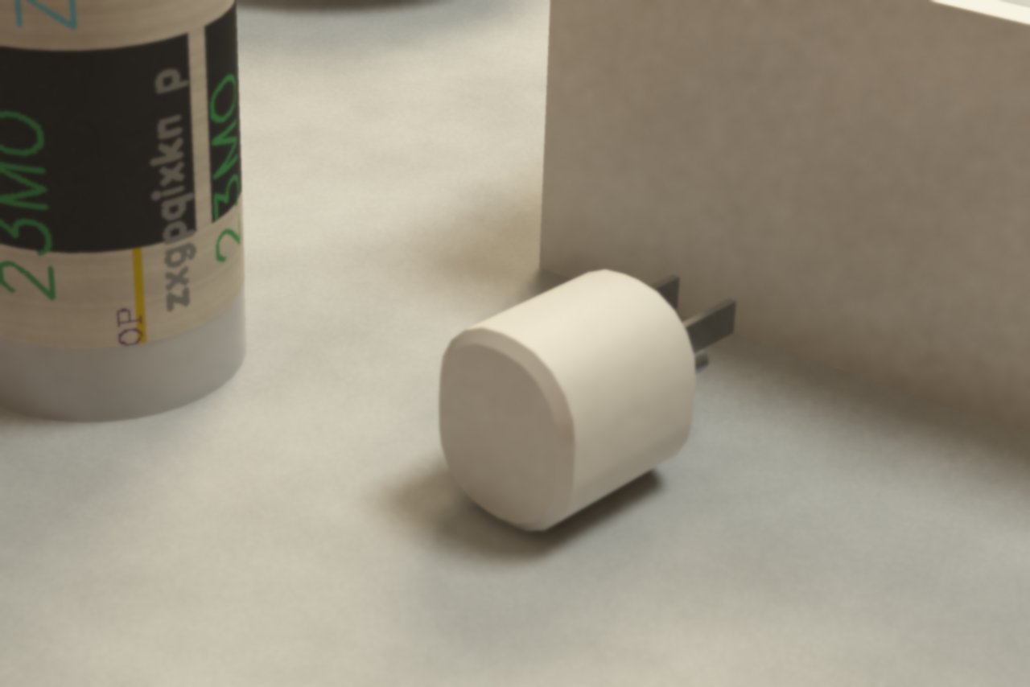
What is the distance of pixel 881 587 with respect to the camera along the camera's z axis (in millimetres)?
350

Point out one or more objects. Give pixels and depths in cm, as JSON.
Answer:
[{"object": "plug", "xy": [572, 394], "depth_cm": 34.4}]

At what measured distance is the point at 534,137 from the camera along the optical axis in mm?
506

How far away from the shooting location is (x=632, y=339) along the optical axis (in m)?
0.355

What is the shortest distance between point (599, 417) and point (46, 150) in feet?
0.335

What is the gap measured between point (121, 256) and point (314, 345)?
0.053 m

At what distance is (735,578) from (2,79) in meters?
0.144

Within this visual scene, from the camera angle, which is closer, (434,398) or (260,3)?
(434,398)

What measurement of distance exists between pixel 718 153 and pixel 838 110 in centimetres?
2.8

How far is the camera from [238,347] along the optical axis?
15.91 inches

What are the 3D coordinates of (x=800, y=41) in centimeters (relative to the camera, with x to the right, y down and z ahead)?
(5.1, -5.4, 39.1)

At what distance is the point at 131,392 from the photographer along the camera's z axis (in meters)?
0.386

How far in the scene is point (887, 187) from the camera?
0.392 meters

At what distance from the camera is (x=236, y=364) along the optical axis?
0.405 metres

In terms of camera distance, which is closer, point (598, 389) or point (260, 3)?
point (598, 389)

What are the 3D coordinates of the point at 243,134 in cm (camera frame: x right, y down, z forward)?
(-6.2, -4.8, 50.2)

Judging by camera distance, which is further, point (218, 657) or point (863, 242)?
point (863, 242)

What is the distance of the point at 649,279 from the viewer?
0.431 m
